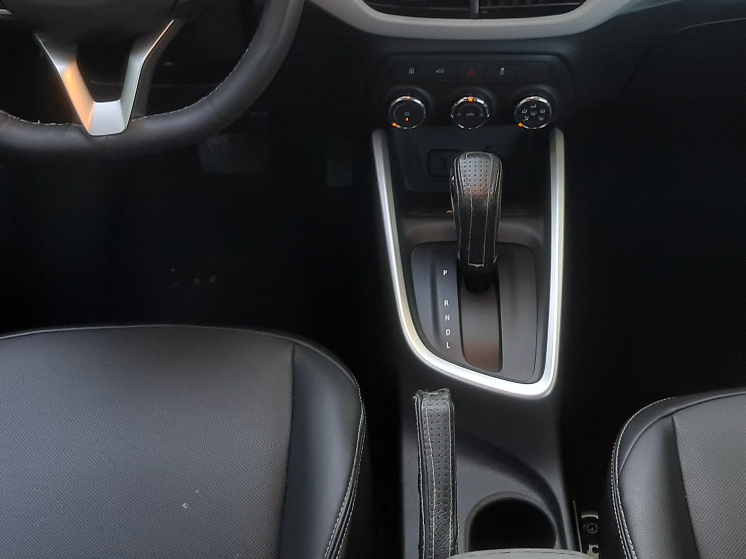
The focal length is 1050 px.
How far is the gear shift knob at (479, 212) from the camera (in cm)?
104.5
